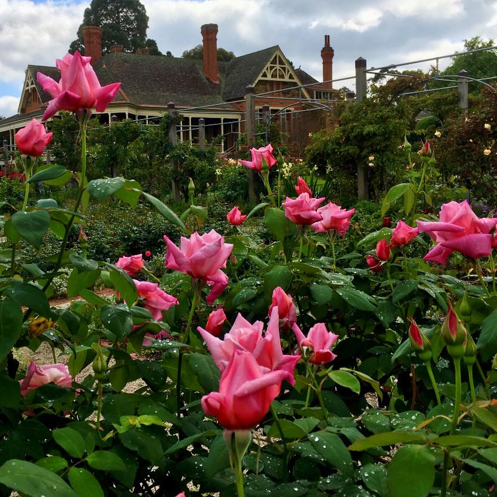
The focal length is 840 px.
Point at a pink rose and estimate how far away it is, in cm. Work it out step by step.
Location: (251, 345)
Opposite edges: (200, 335), (299, 357)
Span in the image = √((299 - 200)² + (357 - 335)²) = 101 px
Real span ≈ 9.1 cm
Distance from the camera = focal length · real span / span in the image = 840 · 9.1 / 101 = 75.7 cm
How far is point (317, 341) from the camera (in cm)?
82.5
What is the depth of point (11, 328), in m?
0.79
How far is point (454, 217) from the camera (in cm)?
86.1
